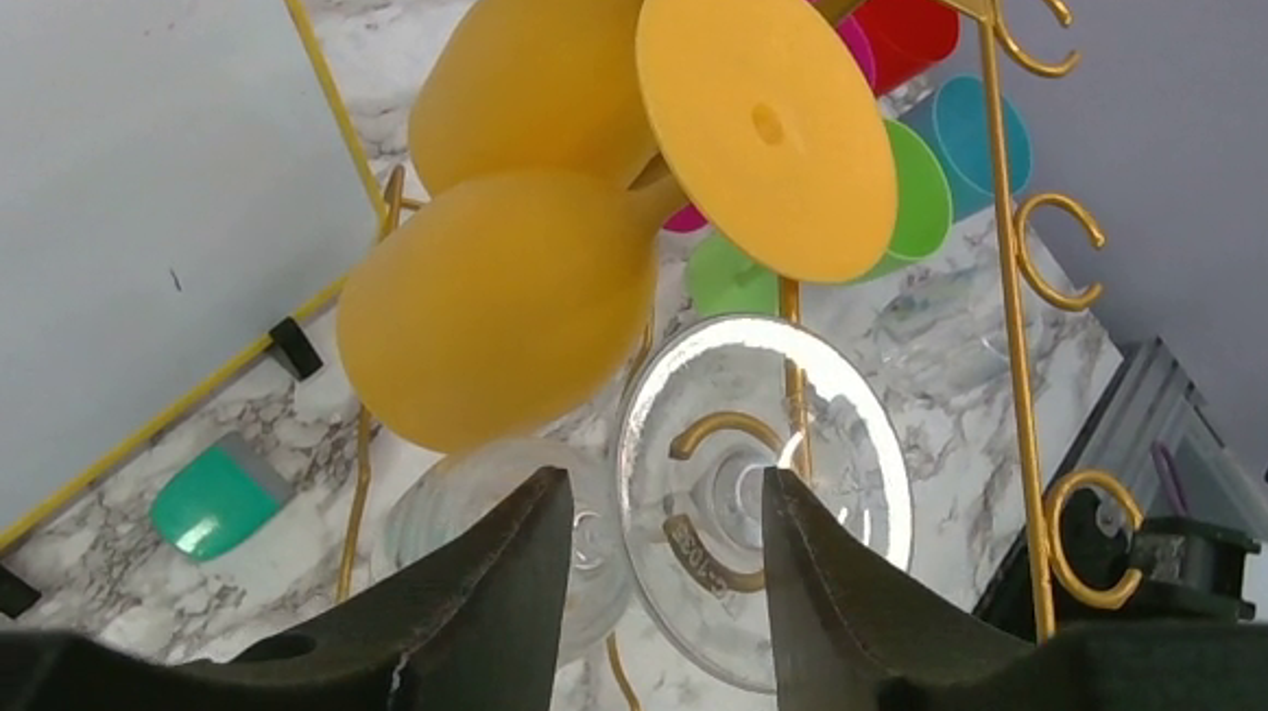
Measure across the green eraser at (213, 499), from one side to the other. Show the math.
Real span ≈ 4.2 cm
Edges: (184, 467), (248, 536)
Span in the image = √((248 - 184)² + (536 - 467)²) = 94 px
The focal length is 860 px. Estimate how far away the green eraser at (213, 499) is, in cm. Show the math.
Distance from the camera = focal length × real span / span in the image = 860 × 4.2 / 94 = 38.4 cm
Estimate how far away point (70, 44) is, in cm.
29.2
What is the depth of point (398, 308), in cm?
24.9
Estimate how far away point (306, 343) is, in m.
0.413
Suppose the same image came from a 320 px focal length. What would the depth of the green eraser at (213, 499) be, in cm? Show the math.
Distance from the camera = focal length × real span / span in the image = 320 × 4.2 / 94 = 14.3 cm
